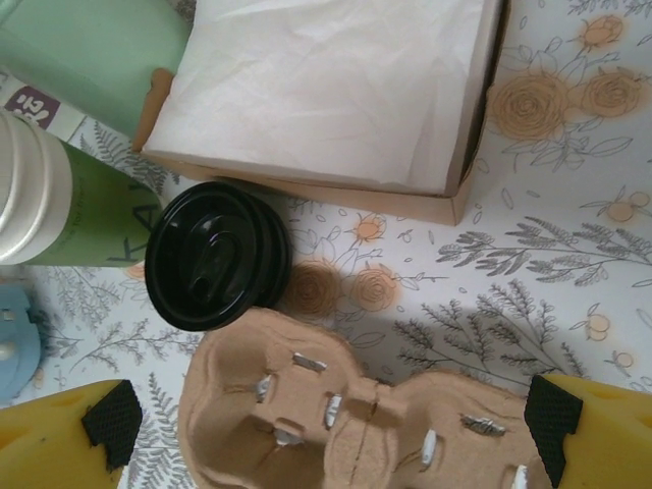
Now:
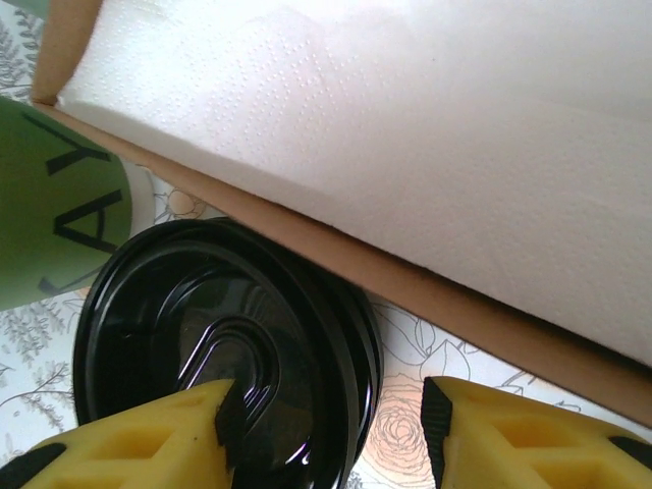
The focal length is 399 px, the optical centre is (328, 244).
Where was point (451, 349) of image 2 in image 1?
[325, 241]
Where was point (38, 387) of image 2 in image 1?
[100, 345]
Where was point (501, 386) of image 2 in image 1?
[346, 252]
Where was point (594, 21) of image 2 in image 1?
[321, 91]
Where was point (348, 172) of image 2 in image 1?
[256, 151]
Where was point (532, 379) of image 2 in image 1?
[360, 243]
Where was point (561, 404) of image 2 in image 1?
[374, 250]
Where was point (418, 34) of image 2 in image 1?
[273, 104]
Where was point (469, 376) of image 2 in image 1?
[334, 252]
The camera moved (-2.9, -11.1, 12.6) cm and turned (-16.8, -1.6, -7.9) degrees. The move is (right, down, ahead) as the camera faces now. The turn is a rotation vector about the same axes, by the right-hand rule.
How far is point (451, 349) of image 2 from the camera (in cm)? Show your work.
Same point in image 1: (325, 241)
Lens distortion: small
With the camera's turn undone = (325, 241) rotated by (16.8, 1.6, 7.9) degrees = (345, 121)
Shift in y = 121 − 349 = -228 px
Pixels from centre = 121 − 244 = -123 px
Depth = (focal length × move down − pixels from centre × move ahead) / shift = (399 × (-11.1) − (-123) × 12.6) / (-228) = (-4428.9 − (-1549.8)) / (-228) = -2879.1 / (-228) = 12.6 cm
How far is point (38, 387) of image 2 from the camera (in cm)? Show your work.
Same point in image 1: (100, 345)
Lens distortion: small
With the camera's turn undone = (100, 345) rotated by (16.8, 1.6, 7.9) degrees = (115, 195)
Shift in y = 195 − 387 = -192 px
Pixels from centre = 195 − 244 = -49 px
Depth = (focal length × move down − pixels from centre × move ahead) / shift = (399 × (-11.1) − (-49) × 12.6) / (-192) = (-4428.9 − (-617.4)) / (-192) = -3811.5 / (-192) = 19.9 cm
